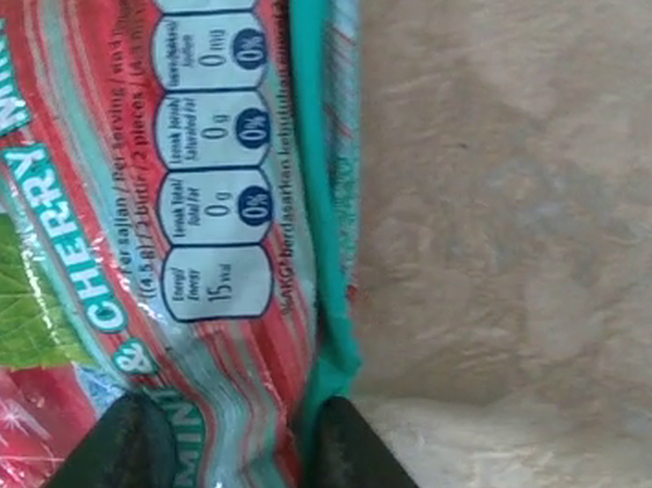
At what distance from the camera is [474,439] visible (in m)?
0.105

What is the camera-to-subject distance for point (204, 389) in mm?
83

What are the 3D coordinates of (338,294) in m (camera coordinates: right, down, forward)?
(0.001, 0.006, 0.087)

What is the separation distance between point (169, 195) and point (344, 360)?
0.031m

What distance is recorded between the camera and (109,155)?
0.076 meters

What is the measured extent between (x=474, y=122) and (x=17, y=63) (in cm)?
5.6

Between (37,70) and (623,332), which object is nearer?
(37,70)

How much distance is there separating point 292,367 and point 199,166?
25 millimetres

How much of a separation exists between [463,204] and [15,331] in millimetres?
58

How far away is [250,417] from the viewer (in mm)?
84

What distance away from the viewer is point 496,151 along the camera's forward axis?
95 mm

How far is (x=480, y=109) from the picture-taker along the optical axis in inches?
3.69

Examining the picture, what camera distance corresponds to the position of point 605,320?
9.8 cm

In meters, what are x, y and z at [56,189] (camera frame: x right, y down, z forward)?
(-0.030, -0.006, 0.077)

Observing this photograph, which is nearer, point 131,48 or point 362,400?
point 131,48

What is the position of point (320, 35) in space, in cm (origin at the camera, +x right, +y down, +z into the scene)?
(-0.1, -2.3, 7.9)

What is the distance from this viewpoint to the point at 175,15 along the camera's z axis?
0.075m

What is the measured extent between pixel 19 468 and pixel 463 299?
6.2 cm

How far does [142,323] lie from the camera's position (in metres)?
0.080
